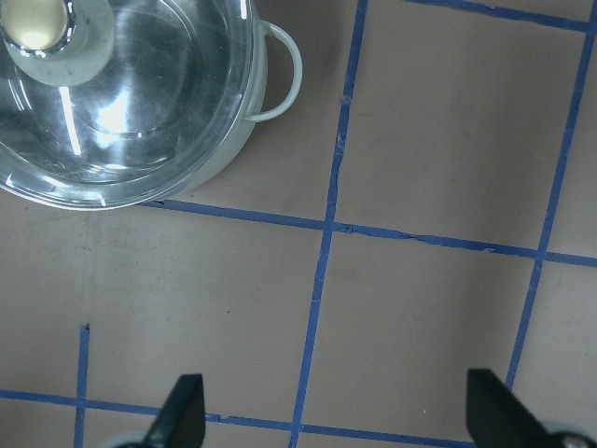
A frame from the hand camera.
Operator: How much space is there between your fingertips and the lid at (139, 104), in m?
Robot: 0.307 m
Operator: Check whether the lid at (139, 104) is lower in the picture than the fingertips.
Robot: no
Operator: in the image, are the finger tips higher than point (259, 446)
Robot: yes
